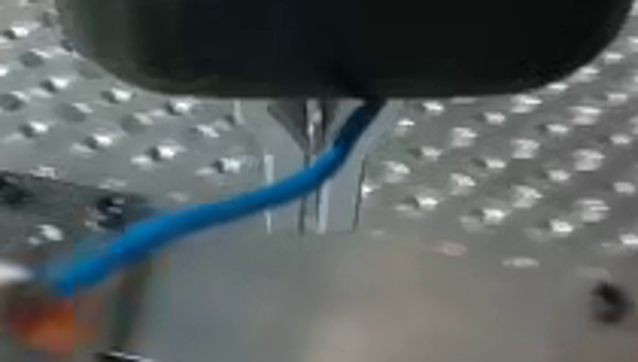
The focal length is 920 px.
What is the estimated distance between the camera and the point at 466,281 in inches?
10.44

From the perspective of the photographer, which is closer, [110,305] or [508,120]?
[110,305]

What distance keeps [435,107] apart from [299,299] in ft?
0.292

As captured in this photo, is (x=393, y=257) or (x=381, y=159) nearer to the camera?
(x=393, y=257)

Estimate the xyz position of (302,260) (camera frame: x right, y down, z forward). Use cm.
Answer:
(-0.5, 2.2, 26.1)

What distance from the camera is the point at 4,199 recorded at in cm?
25.0

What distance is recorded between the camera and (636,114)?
31.7 cm

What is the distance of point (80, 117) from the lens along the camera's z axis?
0.932ft

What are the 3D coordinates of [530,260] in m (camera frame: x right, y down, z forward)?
(0.060, 0.023, 0.274)

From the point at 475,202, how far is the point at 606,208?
40mm

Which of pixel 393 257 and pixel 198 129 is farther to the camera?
pixel 198 129

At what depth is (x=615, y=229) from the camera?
11.23 inches

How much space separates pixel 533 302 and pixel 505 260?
0.015m

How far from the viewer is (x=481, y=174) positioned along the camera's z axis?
291 mm

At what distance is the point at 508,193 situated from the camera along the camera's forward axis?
11.34 inches

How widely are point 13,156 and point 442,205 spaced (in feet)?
0.423

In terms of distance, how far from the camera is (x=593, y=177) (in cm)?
29.7
